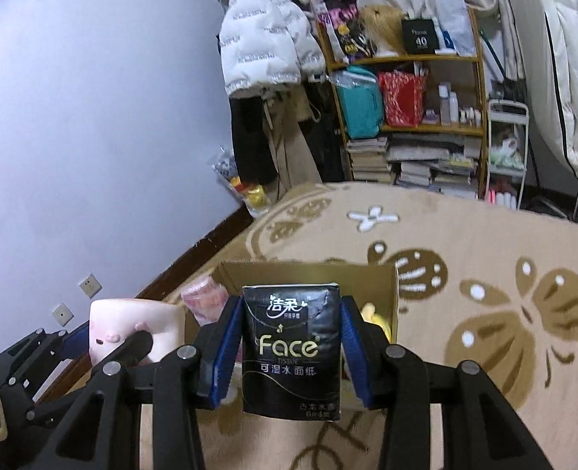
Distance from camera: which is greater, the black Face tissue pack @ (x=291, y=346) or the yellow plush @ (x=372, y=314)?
yellow plush
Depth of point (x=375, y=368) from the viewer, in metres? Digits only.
0.069
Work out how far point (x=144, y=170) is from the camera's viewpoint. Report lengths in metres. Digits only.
1.034
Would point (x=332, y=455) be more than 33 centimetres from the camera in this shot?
no
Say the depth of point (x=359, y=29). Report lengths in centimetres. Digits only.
85.6
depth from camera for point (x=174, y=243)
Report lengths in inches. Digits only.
48.9
